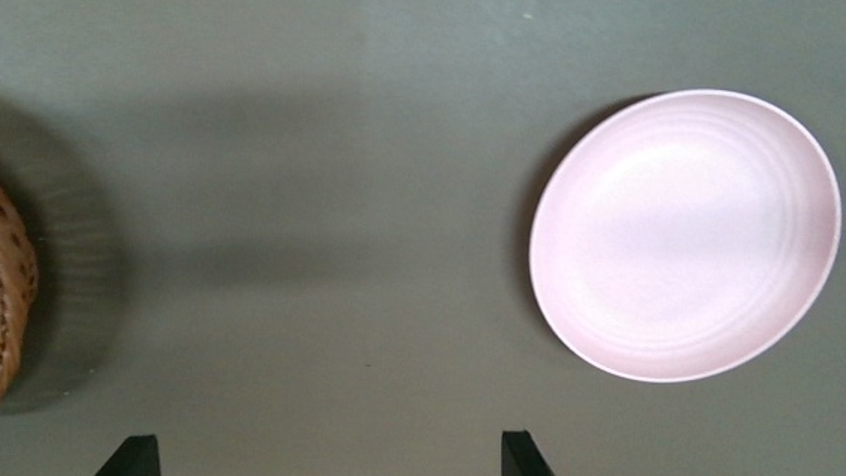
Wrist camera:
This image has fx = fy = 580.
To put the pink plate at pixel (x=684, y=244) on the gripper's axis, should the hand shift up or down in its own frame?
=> In the gripper's own frame, pointing straight at the pink plate at pixel (x=684, y=244) requires the gripper to move up.
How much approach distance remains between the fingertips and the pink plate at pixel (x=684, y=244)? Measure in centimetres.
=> Estimated 23.2 cm.
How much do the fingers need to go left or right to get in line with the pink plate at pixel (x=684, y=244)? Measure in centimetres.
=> 22.8 cm to the right to line up with the pink plate at pixel (x=684, y=244).
